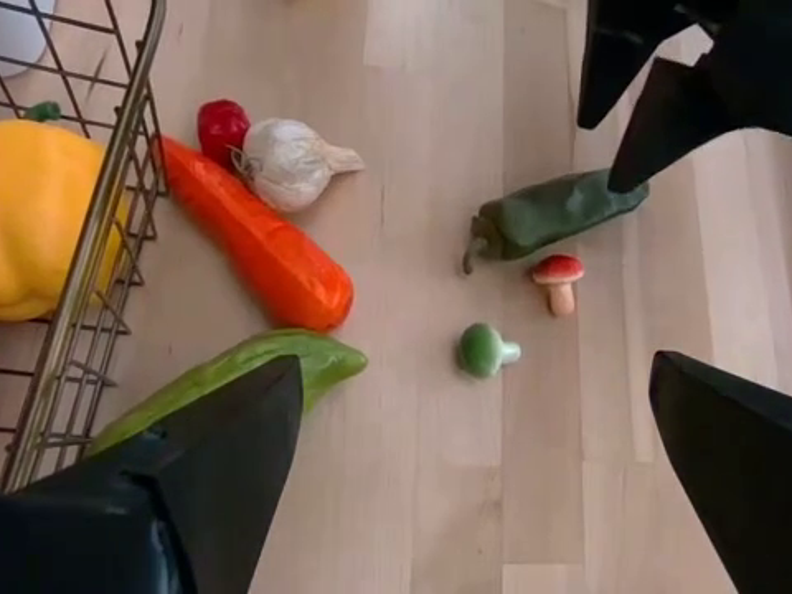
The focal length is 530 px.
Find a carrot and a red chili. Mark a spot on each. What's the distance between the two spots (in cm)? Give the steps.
Carrot: at (259, 240), depth ≈ 26.2 cm
Red chili: at (221, 122), depth ≈ 28.0 cm
Offset across the image ≈ 6.9 cm
Depth offset = 28.0 − 26.2 = 1.8 cm
Distance = √(offset across the image² + depth offset²) = √(6.9² + 1.8²) = 7.1 cm
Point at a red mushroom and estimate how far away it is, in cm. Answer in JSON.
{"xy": [558, 279], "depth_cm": 30.6}
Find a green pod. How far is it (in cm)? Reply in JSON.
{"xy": [319, 358], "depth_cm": 24.7}
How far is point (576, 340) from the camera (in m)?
0.318
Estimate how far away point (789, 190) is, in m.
0.397
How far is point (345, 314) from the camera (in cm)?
26.4
